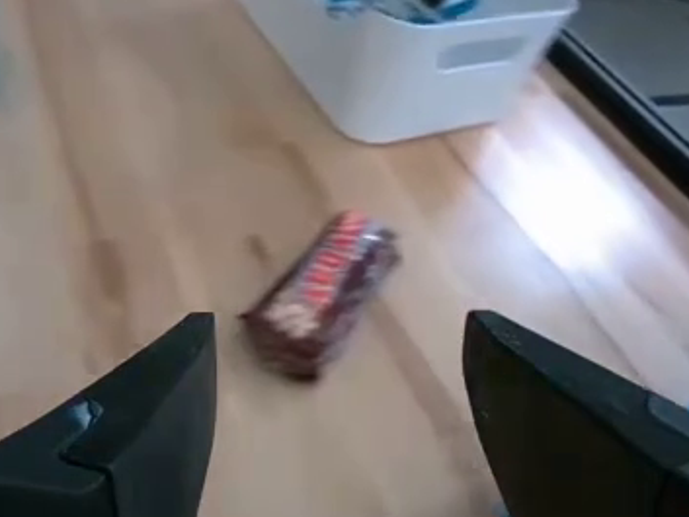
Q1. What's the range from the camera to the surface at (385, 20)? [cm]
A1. roughly 29.8 cm

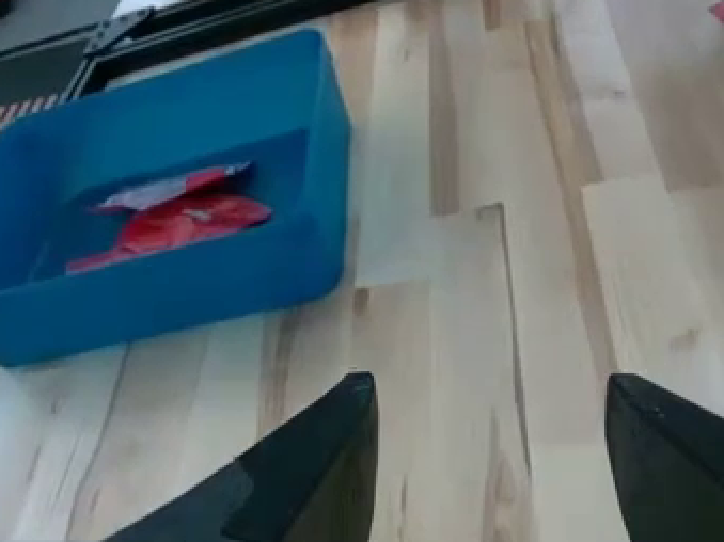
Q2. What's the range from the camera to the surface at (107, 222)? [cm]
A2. roughly 51.7 cm

